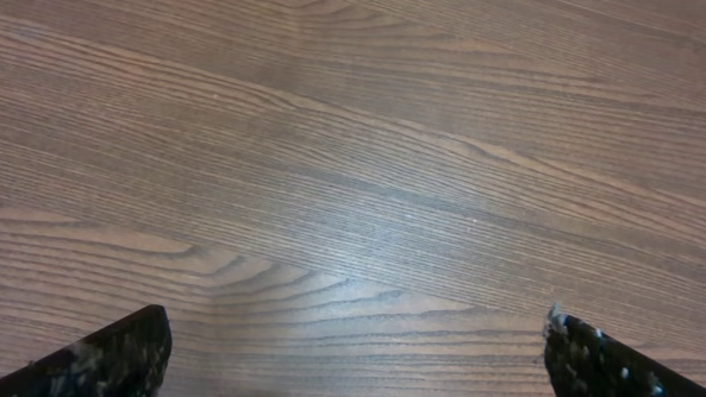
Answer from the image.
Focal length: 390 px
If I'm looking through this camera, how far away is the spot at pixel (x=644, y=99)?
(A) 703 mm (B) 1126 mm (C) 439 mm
C
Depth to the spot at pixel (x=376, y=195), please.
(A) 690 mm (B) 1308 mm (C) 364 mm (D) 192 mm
C
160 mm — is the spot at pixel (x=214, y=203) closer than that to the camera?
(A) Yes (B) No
B
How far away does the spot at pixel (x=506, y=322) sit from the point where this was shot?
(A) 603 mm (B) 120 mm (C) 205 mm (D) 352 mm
D
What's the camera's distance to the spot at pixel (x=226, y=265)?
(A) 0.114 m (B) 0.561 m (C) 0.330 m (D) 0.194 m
C
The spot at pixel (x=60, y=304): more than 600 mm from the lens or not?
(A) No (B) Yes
A
